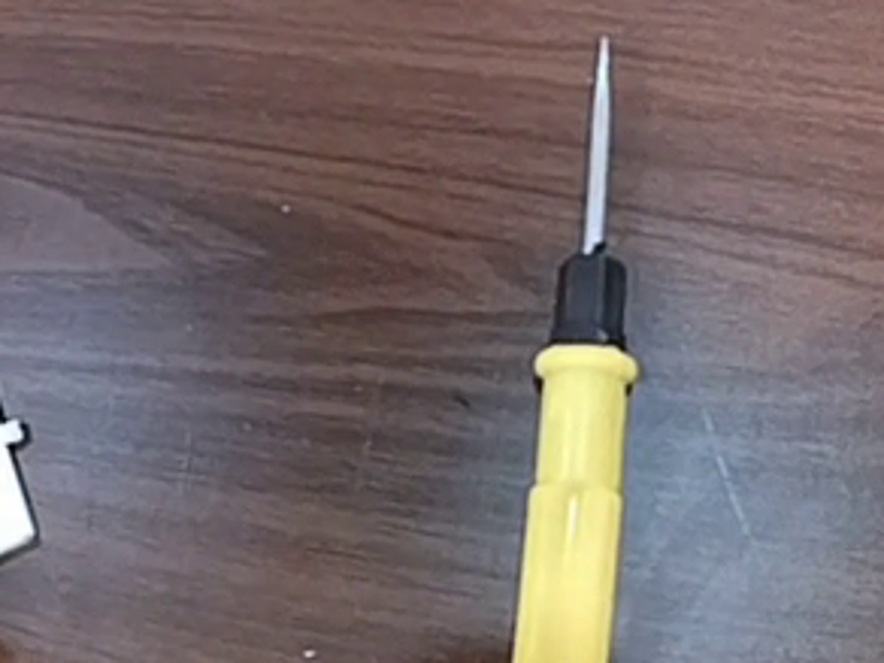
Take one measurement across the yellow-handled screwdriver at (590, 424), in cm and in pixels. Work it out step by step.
Real size ~ 1.6 cm
Opposite edges: (536, 420), (626, 428)
Size in the image = sqrt((626 - 536)**2 + (428 - 420)**2) = 90 px
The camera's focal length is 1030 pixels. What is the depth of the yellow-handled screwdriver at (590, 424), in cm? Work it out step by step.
Distance from the camera = focal length * real size / size in the image = 1030 * 1.6 / 90 = 18.3 cm
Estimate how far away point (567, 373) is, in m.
0.180
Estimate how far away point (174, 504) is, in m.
0.205
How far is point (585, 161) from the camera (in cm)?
21.1
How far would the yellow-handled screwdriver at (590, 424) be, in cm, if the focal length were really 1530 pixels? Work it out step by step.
Distance from the camera = focal length * real size / size in the image = 1530 * 1.6 / 90 = 27.2 cm
